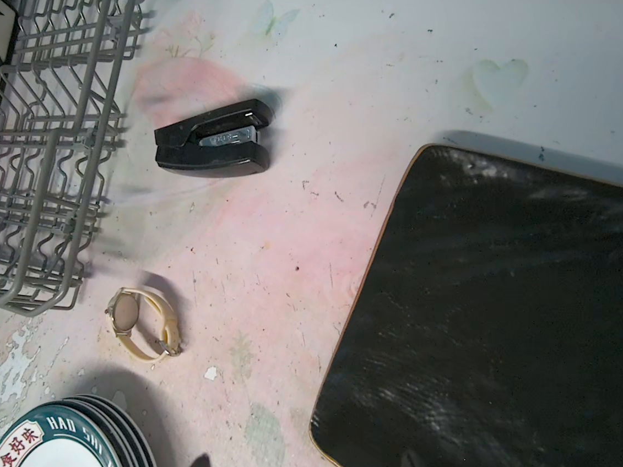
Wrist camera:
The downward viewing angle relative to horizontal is 66°.
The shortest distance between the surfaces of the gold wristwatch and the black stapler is 0.096 metres.
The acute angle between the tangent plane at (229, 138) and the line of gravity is 78°.
